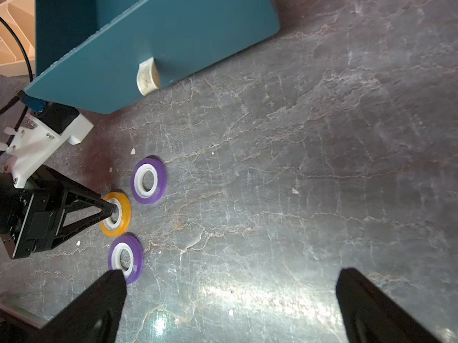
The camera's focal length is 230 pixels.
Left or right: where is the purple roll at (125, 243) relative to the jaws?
left
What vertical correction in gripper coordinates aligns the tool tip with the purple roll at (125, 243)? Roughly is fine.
13 cm down
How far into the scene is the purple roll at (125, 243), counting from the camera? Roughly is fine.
29 cm
